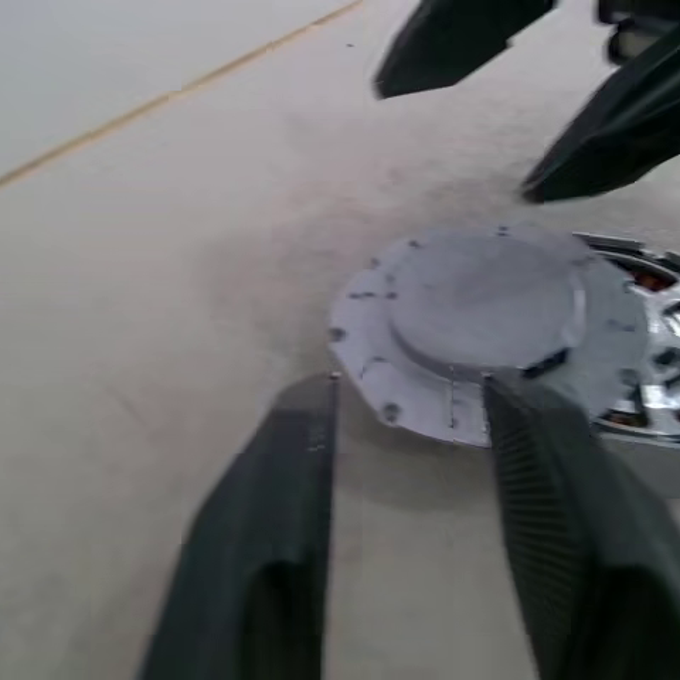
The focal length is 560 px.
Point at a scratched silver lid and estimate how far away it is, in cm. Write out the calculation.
Location: (452, 308)
Opposite edges: (334, 352), (644, 320)
Apparent span = sqrt((644 - 334)^2 + (352 - 320)^2) = 312 px
Real span ≈ 8.9 cm
Distance from the camera = focal length * real span / apparent span = 560 * 8.9 / 312 = 16.0 cm
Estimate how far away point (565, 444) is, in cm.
7.0
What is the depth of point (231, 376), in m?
0.186
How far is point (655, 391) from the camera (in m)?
0.150
